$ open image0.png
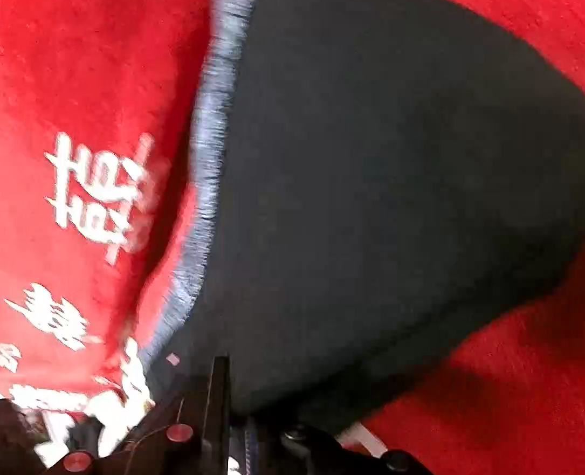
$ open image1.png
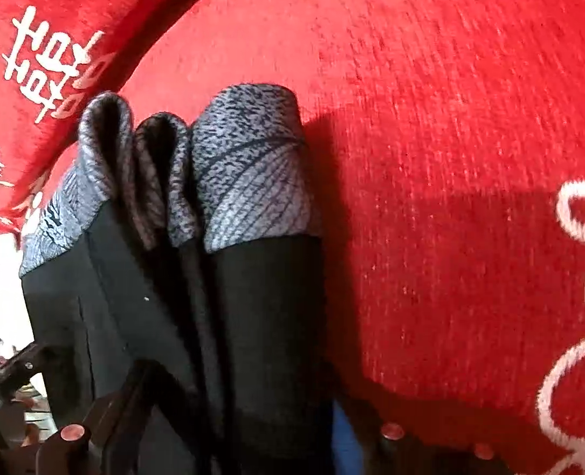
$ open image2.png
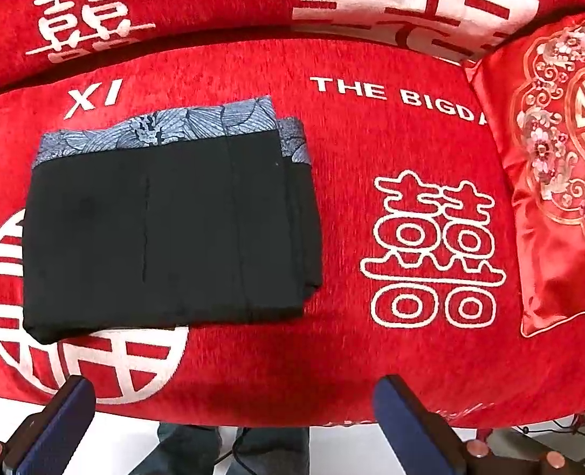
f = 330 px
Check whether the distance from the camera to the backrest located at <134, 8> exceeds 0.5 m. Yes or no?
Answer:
no
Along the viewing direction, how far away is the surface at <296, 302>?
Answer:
0.250 m
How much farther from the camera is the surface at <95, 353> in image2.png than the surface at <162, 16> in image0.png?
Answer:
0.092 m
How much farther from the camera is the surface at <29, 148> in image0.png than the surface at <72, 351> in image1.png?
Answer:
0.080 m
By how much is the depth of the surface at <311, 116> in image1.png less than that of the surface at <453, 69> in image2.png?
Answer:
0.296 m
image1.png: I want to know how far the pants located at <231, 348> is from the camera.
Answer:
0.085 m
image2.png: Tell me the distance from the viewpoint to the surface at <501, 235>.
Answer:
0.348 m
